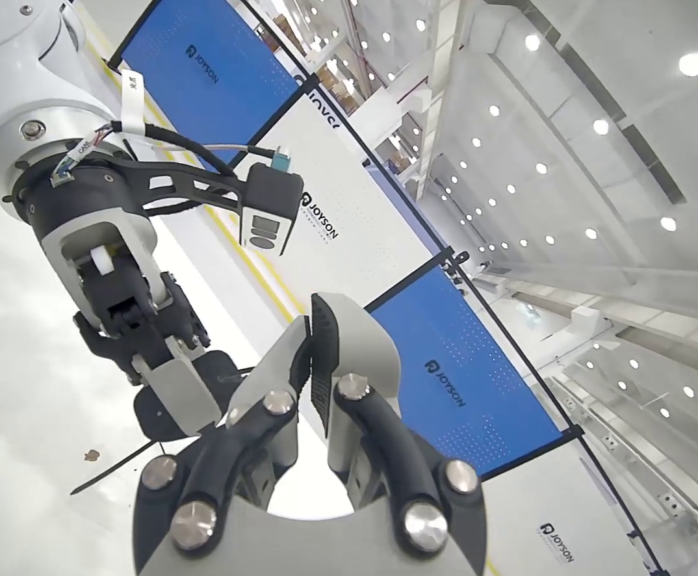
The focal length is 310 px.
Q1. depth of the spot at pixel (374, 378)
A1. 0.3 ft

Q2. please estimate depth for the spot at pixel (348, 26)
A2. 17.9 ft

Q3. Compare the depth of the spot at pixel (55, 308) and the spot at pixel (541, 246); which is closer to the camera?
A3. the spot at pixel (55, 308)

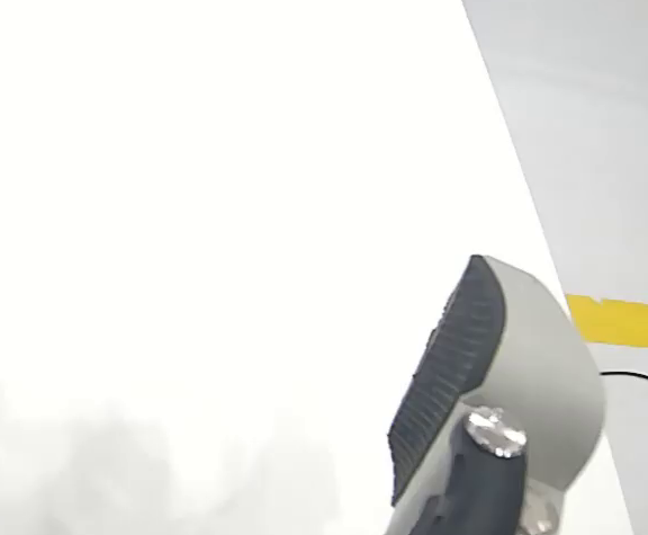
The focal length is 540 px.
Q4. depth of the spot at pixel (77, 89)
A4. 0.8 ft

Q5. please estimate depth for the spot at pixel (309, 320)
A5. 0.7 ft

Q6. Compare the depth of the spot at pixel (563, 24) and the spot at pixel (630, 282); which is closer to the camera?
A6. the spot at pixel (630, 282)

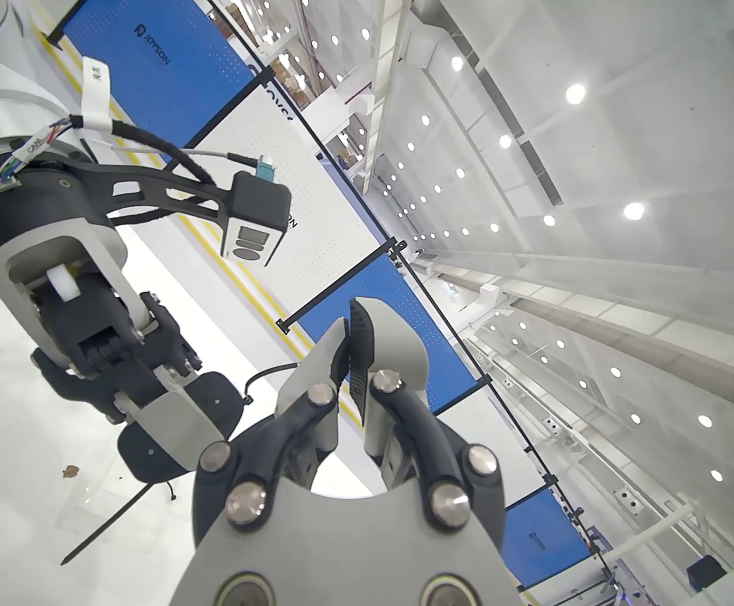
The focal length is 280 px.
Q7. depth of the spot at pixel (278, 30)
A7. 16.9 ft

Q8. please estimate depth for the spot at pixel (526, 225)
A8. 17.0 ft

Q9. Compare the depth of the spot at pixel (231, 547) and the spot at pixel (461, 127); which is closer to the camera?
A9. the spot at pixel (231, 547)

